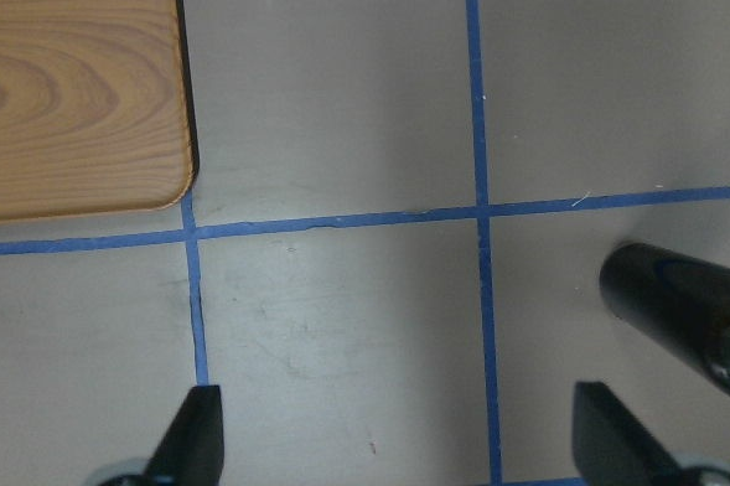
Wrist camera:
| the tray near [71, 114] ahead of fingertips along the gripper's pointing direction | 31cm |
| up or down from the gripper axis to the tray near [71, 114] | up |
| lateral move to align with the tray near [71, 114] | left 24cm |
